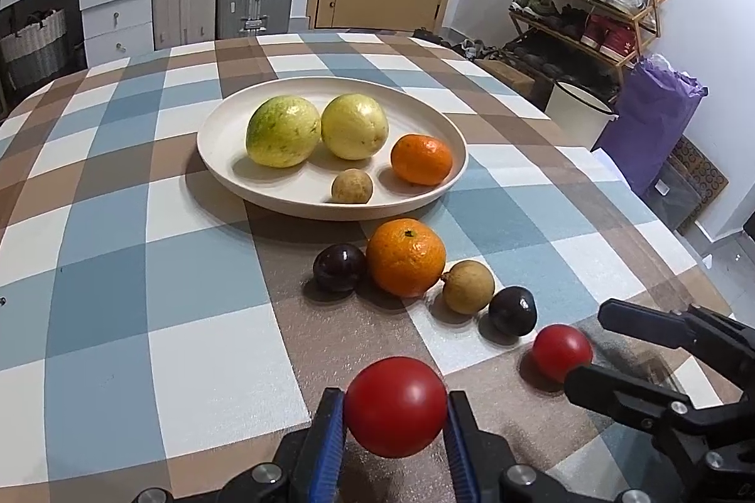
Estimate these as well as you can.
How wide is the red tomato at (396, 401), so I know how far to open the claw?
around 3.0 centimeters
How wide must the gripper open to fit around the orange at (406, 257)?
around 3.8 centimeters
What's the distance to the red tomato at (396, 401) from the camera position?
around 10.4 centimeters
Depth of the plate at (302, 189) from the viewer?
around 23.8 centimeters
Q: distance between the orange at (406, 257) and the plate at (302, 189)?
around 10.0 centimeters
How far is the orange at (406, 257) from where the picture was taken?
around 18.1 centimeters
